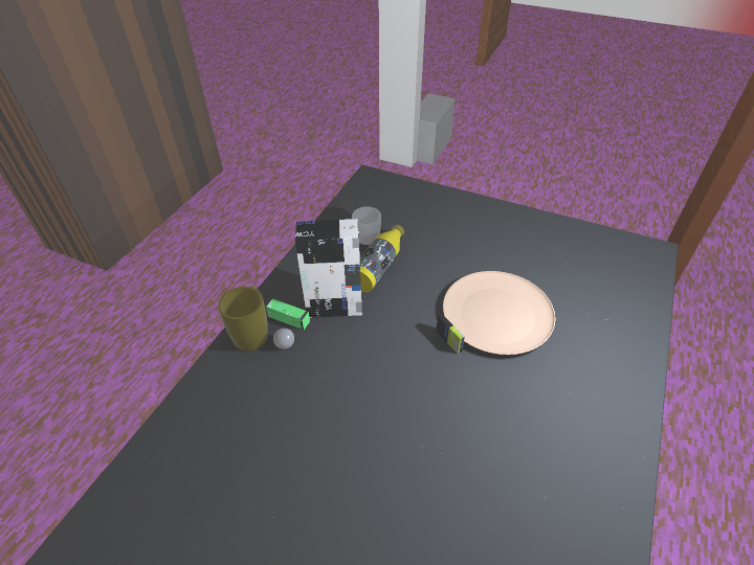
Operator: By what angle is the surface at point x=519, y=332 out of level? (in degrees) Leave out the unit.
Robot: 0
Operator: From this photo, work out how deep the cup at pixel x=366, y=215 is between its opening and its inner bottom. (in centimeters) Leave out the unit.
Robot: 6.2
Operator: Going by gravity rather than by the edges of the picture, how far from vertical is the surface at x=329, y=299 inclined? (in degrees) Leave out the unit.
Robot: 0
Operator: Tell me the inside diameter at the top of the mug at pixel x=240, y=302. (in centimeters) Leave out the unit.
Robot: 7.3
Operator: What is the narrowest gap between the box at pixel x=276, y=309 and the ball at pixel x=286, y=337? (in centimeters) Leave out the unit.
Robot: 2.7
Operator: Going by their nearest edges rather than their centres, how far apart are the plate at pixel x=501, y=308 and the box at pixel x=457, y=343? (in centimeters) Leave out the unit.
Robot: 0.7
